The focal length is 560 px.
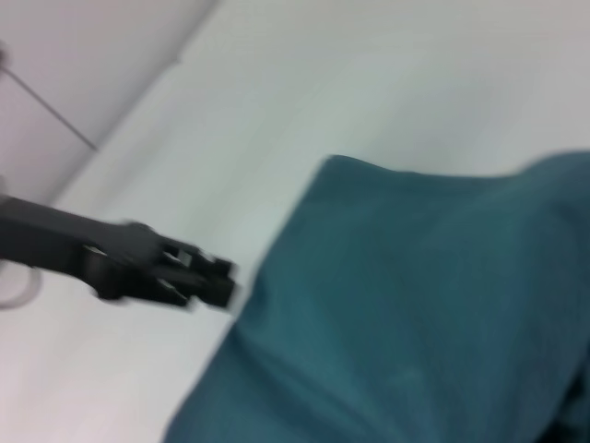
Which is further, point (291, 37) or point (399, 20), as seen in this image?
point (291, 37)

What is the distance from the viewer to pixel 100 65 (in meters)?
0.73

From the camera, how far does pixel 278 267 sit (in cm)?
39.9

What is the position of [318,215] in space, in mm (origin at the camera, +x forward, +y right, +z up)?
(412, 13, 6)

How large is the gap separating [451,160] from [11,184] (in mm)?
547

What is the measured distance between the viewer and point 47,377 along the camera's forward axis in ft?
1.57

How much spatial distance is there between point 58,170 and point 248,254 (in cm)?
40.4

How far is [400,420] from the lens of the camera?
0.28 metres

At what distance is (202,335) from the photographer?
1.336 feet

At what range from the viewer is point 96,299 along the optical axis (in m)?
0.51

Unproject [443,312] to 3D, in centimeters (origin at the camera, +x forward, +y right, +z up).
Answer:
(30.8, 7.9, -4.9)

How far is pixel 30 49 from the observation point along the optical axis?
0.67 meters

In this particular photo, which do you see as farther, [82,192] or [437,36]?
[82,192]

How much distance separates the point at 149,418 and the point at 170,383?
0.03 metres

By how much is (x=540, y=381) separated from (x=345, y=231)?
161mm

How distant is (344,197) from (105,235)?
0.17m

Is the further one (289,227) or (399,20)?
(399,20)

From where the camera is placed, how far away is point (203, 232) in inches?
19.01

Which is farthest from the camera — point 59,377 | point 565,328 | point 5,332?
point 5,332

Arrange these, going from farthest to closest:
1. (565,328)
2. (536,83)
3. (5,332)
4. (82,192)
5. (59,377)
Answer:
(82,192) → (5,332) → (59,377) → (536,83) → (565,328)

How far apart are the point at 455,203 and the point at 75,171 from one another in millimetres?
516

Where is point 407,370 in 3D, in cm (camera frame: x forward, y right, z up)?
(29.8, 5.7, -7.8)

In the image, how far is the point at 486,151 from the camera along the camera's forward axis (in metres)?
0.37
